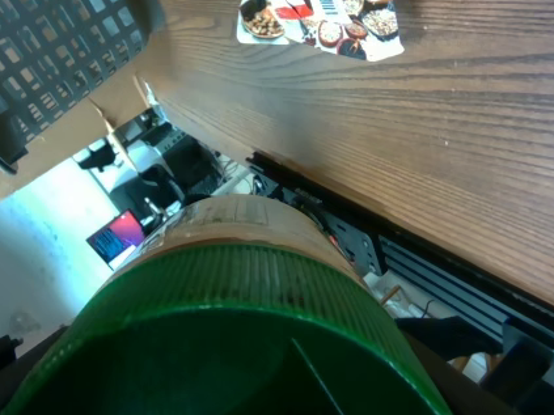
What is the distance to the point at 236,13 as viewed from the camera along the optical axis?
0.402 m

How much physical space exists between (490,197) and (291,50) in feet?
0.651

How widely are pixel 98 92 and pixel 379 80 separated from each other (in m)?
0.750

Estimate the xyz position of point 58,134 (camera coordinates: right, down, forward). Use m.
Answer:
(-0.470, -0.157, 0.866)

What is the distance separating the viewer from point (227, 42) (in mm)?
456

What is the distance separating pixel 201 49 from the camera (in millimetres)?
525

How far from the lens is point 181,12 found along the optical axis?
500 millimetres

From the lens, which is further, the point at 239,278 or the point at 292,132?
the point at 292,132

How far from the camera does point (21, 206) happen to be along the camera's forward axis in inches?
162.69

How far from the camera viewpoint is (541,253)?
0.293 m

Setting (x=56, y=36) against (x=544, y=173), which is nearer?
(x=544, y=173)

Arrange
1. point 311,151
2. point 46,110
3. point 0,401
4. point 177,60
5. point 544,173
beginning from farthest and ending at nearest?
point 177,60
point 46,110
point 311,151
point 544,173
point 0,401

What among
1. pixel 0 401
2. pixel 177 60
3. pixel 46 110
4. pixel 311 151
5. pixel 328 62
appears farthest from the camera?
pixel 177 60

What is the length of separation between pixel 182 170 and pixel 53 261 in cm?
193.9

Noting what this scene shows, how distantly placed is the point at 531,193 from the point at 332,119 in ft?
0.573

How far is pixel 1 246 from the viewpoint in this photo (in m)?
4.147

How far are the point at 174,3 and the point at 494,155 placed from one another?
408 mm

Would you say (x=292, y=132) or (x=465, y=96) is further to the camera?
(x=292, y=132)

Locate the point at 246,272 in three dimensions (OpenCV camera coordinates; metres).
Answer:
(-0.006, 0.012, 0.077)

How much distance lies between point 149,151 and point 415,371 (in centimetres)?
404.9

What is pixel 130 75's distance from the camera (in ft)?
2.965

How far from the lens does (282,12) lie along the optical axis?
27.9 cm

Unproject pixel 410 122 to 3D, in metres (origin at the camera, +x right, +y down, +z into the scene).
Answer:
(0.094, -0.061, 0.311)
